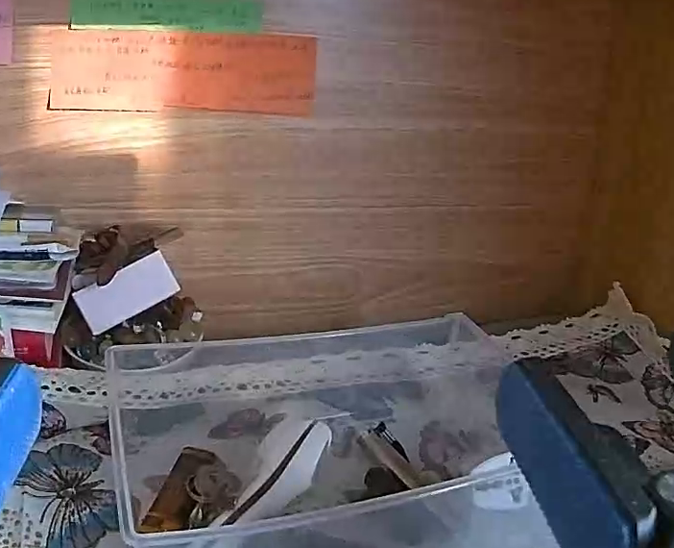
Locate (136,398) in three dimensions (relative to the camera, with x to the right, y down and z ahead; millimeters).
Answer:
(-135, 88, 384)

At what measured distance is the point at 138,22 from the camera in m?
0.386

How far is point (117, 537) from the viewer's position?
28.8cm

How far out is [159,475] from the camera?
0.347 m

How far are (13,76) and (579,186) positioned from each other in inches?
21.27

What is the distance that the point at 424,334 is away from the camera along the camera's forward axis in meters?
0.432

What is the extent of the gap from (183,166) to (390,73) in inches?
7.33

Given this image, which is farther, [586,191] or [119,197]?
[586,191]

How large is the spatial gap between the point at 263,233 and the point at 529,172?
0.877 ft

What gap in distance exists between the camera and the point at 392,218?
1.724 ft

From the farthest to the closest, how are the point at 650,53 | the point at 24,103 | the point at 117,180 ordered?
the point at 650,53 → the point at 117,180 → the point at 24,103

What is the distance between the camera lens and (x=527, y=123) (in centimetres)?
53.1

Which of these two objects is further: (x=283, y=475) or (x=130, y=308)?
(x=130, y=308)

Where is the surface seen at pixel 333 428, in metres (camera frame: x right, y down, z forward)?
(-0.001, 0.111, 0.415)

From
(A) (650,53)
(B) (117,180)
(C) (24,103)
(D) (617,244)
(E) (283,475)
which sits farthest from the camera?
(D) (617,244)

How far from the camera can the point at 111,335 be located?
402 millimetres

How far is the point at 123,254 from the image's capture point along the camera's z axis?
1.287 feet

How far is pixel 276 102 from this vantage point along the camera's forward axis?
44.8 centimetres

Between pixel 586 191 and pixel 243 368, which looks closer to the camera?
pixel 243 368

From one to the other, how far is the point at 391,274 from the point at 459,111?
0.161 m

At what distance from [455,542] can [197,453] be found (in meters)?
0.169

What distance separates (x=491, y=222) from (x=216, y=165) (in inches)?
10.70

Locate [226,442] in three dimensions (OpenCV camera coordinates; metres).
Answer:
(-0.073, 0.116, 0.385)
